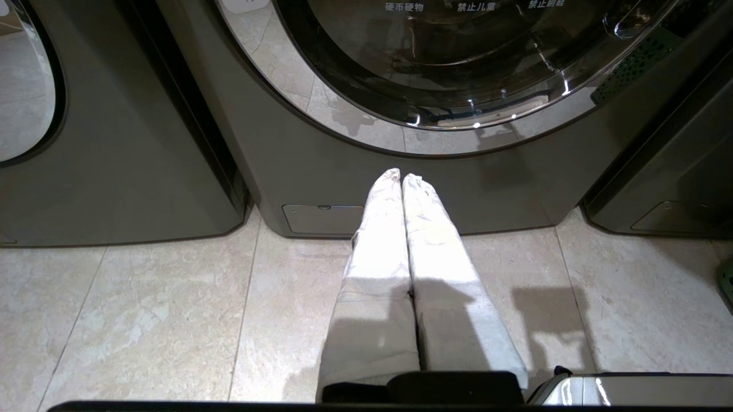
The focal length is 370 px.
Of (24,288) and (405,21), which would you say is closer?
(405,21)

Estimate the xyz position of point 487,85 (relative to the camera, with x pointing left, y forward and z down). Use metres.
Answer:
(-0.153, 0.467, -0.154)

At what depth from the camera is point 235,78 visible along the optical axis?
0.44 m

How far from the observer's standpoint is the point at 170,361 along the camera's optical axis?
0.68 m

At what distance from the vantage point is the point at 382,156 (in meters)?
0.56

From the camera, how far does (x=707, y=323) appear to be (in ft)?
2.28

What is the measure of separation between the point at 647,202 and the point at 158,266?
976 mm

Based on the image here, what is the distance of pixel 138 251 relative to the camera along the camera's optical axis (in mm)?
795

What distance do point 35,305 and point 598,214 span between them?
1.17 metres

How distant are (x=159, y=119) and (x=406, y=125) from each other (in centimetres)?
34.1

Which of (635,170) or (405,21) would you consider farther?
(635,170)

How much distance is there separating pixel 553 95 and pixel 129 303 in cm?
83.0

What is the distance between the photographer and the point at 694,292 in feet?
2.39

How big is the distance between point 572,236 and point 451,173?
39.0 centimetres

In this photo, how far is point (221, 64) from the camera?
0.42m

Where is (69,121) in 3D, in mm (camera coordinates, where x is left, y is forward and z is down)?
(393, 491, -114)

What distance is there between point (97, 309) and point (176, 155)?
40.5cm

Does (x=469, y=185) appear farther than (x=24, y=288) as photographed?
No

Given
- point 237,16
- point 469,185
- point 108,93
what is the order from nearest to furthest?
point 237,16, point 108,93, point 469,185

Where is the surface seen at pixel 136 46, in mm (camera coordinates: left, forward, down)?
(267, 431, -187)

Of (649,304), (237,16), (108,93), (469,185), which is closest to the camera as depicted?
(237,16)

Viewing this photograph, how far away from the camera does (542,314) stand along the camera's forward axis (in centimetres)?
71.4

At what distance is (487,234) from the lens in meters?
0.81
